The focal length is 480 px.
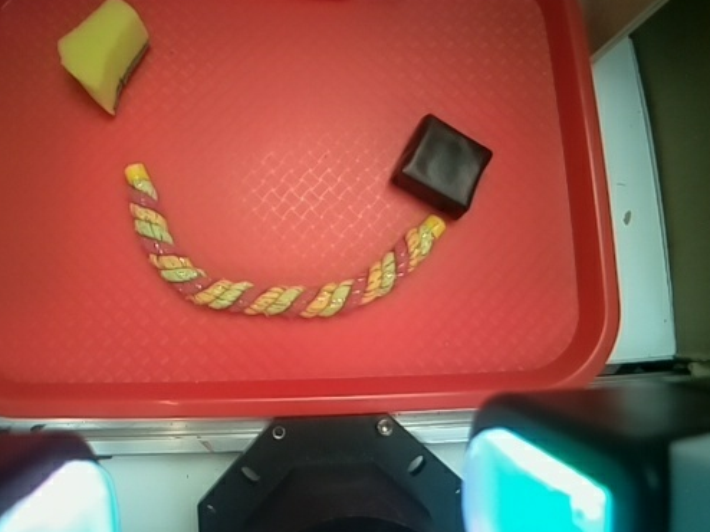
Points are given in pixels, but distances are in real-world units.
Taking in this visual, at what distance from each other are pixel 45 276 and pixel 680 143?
1.357 ft

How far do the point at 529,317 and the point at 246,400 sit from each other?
0.582 feet

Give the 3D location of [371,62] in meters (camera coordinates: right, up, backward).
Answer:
(0.011, 0.129, -0.303)

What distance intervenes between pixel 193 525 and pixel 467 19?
0.360 meters

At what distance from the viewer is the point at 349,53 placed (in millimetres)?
301

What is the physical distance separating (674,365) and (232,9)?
376 millimetres

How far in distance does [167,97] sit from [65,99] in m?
0.064

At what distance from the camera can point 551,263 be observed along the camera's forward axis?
0.307 m

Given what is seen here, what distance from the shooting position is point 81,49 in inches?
10.11

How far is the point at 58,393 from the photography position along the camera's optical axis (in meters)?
0.247

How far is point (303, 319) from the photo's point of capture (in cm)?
27.7

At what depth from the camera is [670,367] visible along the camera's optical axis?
0.332 m

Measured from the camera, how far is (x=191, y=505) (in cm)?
26.3

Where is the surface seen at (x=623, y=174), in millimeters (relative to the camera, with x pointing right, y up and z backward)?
(184, 63, -339)

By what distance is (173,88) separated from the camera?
282mm

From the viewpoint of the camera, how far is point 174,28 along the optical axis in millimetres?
286

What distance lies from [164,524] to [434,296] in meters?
0.210

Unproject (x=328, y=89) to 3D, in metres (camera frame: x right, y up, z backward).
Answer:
(-0.016, 0.110, -0.297)
